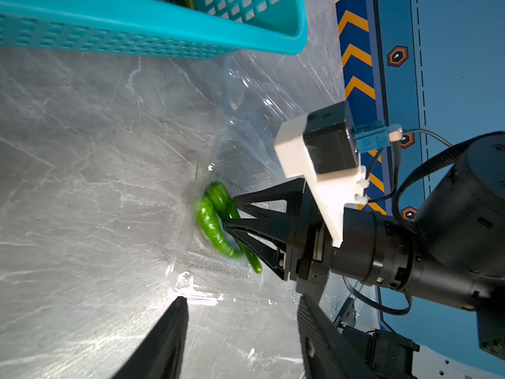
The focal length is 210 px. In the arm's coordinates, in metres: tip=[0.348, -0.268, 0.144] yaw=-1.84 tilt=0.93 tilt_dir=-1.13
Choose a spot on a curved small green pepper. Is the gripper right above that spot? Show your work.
Curved small green pepper: pixel (206, 216)
Spot straight below the gripper: (140, 258)
Offset right in the picture: about 0.059 m
Offset up in the picture: about 0.032 m
Picture right, in the arm's axes = (cos(yaw), sin(yaw)) = (cos(-1.84), sin(-1.84)) = (-0.266, -0.964)
Picture up, in the arm's axes = (-sin(yaw), cos(yaw)) = (0.964, -0.266)
Move = offset right * picture right + offset up * picture up = 0.059 * (-0.266, -0.964) + 0.032 * (0.964, -0.266) = (0.015, -0.065) m
Goal = tip + move = (0.348, -0.268) + (0.015, -0.065) = (0.363, -0.333) m
Distance to move = sqrt(0.015^2 + (-0.065)^2) = 0.067 m
Lined up (within 0.02 m)? 0.067 >= 0.02, so no
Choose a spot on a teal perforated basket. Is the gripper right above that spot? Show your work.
Teal perforated basket: pixel (153, 28)
Spot straight below the gripper: (140, 258)
Offset right in the picture: about -0.037 m, after correcting for the viewing angle (in raw pixels, the point is right of the landing spot)
Offset up in the picture: about 0.114 m
Picture right, in the arm's axes = (cos(yaw), sin(yaw)) = (cos(-1.84), sin(-1.84)) = (-0.266, -0.964)
Picture up, in the arm's axes = (-sin(yaw), cos(yaw)) = (0.964, -0.266)
Move = offset right * picture right + offset up * picture up = -0.037 * (-0.266, -0.964) + 0.114 * (0.964, -0.266) = (0.120, 0.005) m
Goal = tip + move = (0.348, -0.268) + (0.120, 0.005) = (0.468, -0.263) m
Distance to move = sqrt(0.120^2 + 0.005^2) = 0.120 m
Lined up (within 0.02 m)? 0.120 >= 0.02, so no
